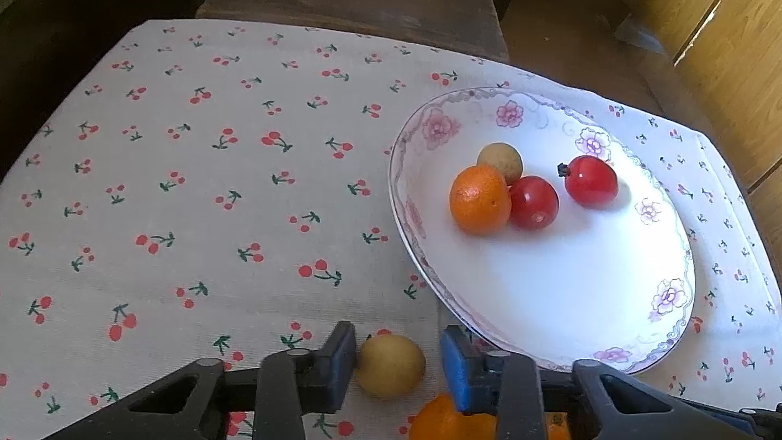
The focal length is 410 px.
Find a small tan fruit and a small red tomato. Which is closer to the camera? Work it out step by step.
Small tan fruit: at (390, 371), depth ≈ 15.4 cm
Small red tomato: at (534, 196), depth ≈ 20.9 cm
Compare the depths: 15.4 < 20.9
Closer to the camera: small tan fruit
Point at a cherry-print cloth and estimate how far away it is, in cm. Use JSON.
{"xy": [200, 203], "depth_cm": 19.0}
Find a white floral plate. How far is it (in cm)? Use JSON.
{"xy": [601, 284], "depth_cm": 21.6}
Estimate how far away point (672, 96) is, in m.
0.855
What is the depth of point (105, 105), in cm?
20.8
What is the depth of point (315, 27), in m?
0.298
